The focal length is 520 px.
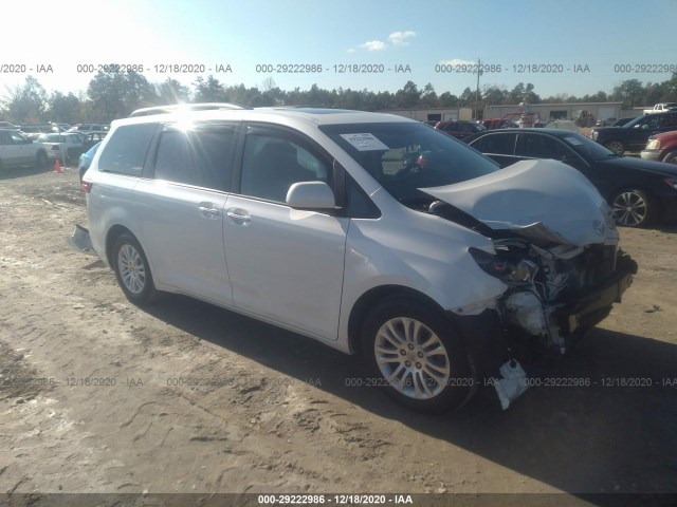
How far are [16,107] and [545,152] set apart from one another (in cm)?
7109

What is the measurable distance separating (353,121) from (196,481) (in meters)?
2.80

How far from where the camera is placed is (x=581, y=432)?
3.17m

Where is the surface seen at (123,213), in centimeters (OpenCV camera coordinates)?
(-217, -40, 523)

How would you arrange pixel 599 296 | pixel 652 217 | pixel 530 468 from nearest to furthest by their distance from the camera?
1. pixel 530 468
2. pixel 599 296
3. pixel 652 217

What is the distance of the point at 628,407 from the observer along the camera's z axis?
3.41m

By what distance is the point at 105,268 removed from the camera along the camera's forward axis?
7.02m

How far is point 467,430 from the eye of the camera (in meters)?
3.24

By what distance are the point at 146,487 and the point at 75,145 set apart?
26663 millimetres

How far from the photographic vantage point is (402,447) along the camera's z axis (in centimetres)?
310

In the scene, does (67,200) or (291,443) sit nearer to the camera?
(291,443)

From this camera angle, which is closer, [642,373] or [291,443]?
[291,443]

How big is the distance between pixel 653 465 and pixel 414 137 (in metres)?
2.81

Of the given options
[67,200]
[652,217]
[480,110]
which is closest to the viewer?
[652,217]

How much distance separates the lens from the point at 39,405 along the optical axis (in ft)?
12.3

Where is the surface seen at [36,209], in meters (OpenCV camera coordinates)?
(-6.93, -1.01, 11.91)

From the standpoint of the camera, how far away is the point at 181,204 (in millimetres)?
4555

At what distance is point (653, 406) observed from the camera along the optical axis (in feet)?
11.2

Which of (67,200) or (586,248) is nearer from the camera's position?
(586,248)

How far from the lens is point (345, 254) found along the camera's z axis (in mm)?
3439

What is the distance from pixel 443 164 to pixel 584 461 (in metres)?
2.32

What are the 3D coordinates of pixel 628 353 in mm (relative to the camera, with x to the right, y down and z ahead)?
(2301, 792, 4113)

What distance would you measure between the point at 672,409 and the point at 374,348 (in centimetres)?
196
